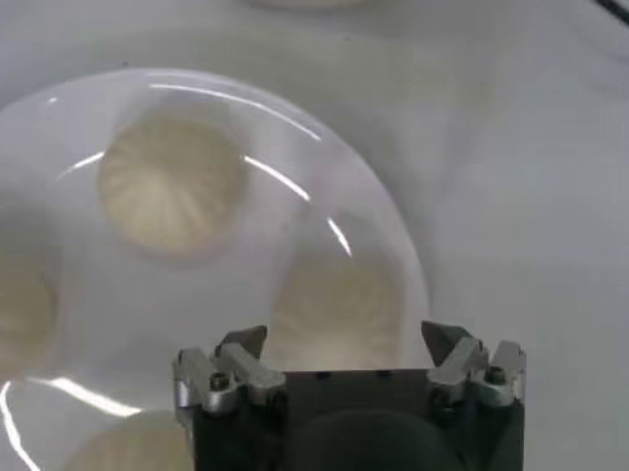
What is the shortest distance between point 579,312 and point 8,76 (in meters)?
0.415

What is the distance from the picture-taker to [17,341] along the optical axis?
252 mm

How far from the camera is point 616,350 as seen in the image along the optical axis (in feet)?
0.940

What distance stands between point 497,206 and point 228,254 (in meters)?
0.189

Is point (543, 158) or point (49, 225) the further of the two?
point (543, 158)

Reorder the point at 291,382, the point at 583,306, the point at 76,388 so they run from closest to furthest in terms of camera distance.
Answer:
the point at 291,382 → the point at 76,388 → the point at 583,306

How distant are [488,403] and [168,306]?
194mm

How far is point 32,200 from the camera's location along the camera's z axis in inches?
10.10

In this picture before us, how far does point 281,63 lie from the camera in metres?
0.296

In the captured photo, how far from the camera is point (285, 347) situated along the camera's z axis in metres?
0.264

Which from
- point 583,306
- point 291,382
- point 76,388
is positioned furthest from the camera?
point 583,306

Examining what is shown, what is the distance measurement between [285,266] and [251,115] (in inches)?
3.84

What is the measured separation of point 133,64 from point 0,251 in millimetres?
142

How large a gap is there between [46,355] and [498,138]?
0.328 meters

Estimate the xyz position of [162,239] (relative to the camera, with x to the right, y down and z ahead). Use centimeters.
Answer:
(-9.5, 0.3, 26.8)

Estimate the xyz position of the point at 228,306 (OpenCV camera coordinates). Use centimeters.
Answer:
(-5.3, 4.5, 26.6)

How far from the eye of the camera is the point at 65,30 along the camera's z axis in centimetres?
28.6

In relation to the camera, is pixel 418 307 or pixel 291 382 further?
pixel 418 307

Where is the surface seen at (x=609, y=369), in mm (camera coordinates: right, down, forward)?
(208, 95, 284)

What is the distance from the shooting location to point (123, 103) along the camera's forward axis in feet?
0.857

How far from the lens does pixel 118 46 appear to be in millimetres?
288

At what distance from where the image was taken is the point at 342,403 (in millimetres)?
142

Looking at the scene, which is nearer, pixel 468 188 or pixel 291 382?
pixel 291 382
